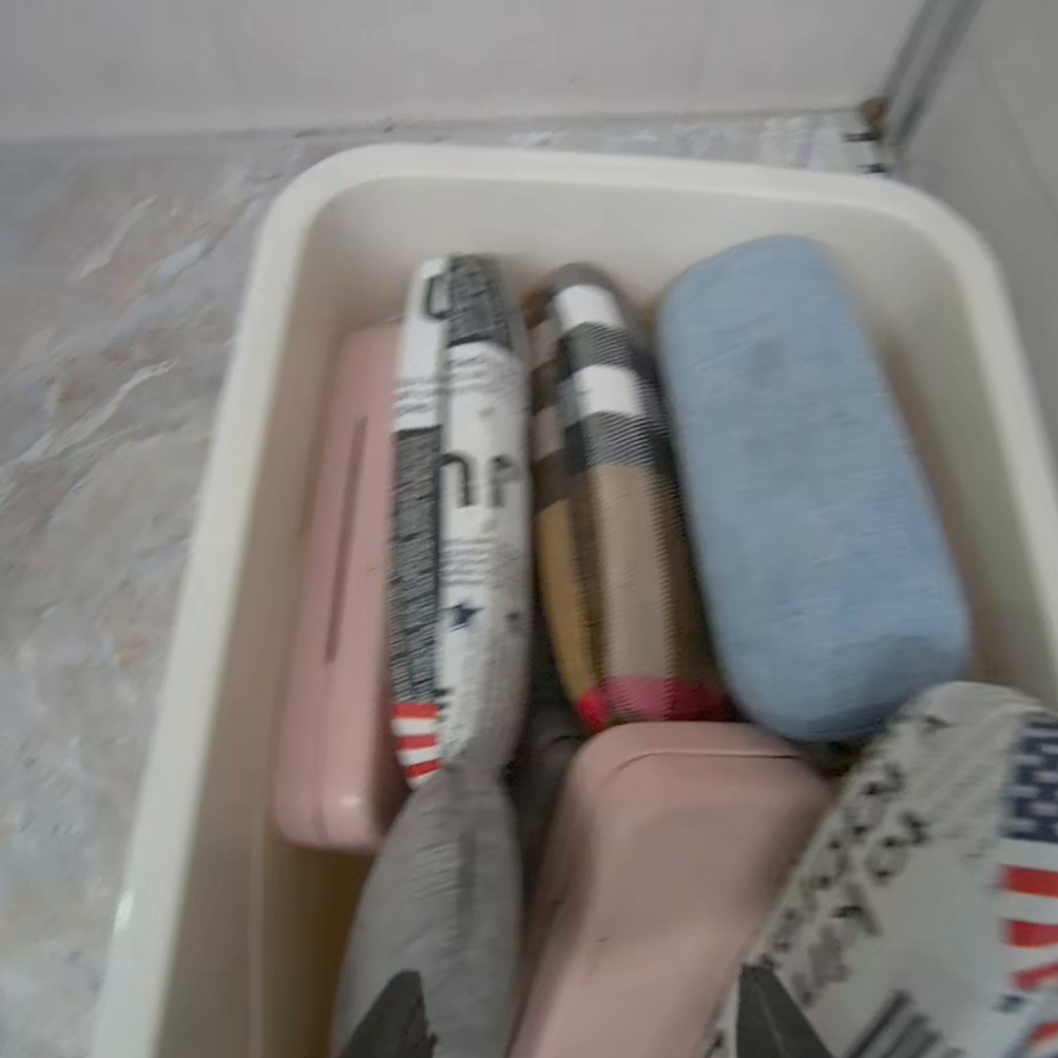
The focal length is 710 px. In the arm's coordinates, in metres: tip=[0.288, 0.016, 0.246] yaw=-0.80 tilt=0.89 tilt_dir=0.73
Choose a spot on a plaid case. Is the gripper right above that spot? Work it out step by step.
Plaid case: at (620, 595)
Going straight down, the gripper lands at: (557, 975)
Error right in the image ≈ 0.015 m
Error up in the image ≈ 0.089 m
Image right, in the arm's axes = (cos(yaw), sin(yaw)) = (cos(-0.80), sin(-0.80)) = (0.697, -0.717)
Image up, in the arm's axes = (-sin(yaw), cos(yaw)) = (0.717, 0.697)
Move = error right * image right + error up * image up = 0.015 * (0.697, -0.717) + 0.089 * (0.717, 0.697) = (0.074, 0.051) m
Target = tip + move = (0.288, 0.016) + (0.074, 0.051) = (0.362, 0.067) m
Distance to move = sqrt(0.074^2 + 0.051^2) = 0.090 m
Lined up (within 0.02 m)? 0.090 >= 0.02, so no
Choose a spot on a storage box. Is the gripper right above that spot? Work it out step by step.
Storage box: at (234, 907)
Going straight down, the gripper lands at: (557, 975)
Error right in the image ≈ -0.084 m
Error up in the image ≈ 0.015 m
Image right, in the arm's axes = (cos(yaw), sin(yaw)) = (cos(-0.80), sin(-0.80)) = (0.697, -0.717)
Image up, in the arm's axes = (-sin(yaw), cos(yaw)) = (0.717, 0.697)
Move = error right * image right + error up * image up = -0.084 * (0.697, -0.717) + 0.015 * (0.717, 0.697) = (-0.048, 0.071) m
Target = tip + move = (0.288, 0.016) + (-0.048, 0.071) = (0.240, 0.087) m
Distance to move = sqrt((-0.048)^2 + 0.071^2) = 0.086 m
Lined up (within 0.02 m)? 0.086 >= 0.02, so no
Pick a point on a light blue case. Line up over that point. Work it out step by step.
Light blue case: at (831, 591)
Going straight down, the gripper lands at: (557, 975)
Error right in the image ≈ 0.067 m
Error up in the image ≈ 0.083 m
Image right, in the arm's axes = (cos(yaw), sin(yaw)) = (cos(-0.80), sin(-0.80)) = (0.697, -0.717)
Image up, in the arm's axes = (-sin(yaw), cos(yaw)) = (0.717, 0.697)
Move = error right * image right + error up * image up = 0.067 * (0.697, -0.717) + 0.083 * (0.717, 0.697) = (0.106, 0.010) m
Target = tip + move = (0.288, 0.016) + (0.106, 0.010) = (0.394, 0.026) m
Distance to move = sqrt(0.106^2 + 0.010^2) = 0.106 m
Lined up before moving (within 0.02 m)? 0.106 >= 0.02, so no
